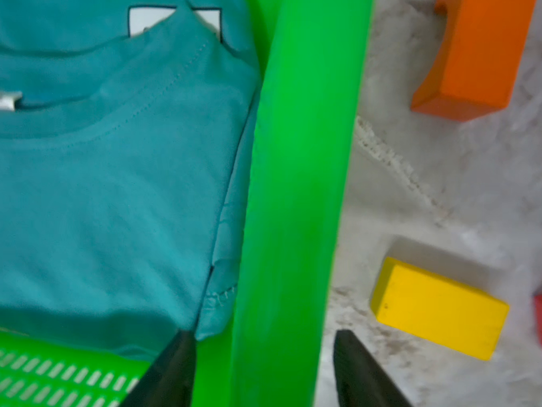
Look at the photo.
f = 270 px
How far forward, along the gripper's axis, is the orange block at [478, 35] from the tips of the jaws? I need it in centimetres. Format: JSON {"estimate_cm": 6.8}
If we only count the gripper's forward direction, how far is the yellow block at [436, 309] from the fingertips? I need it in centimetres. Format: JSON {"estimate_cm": 3.4}
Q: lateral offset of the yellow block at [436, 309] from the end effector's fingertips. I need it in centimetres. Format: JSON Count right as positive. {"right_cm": 8.5}
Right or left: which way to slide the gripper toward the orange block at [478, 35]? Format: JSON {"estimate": "right"}
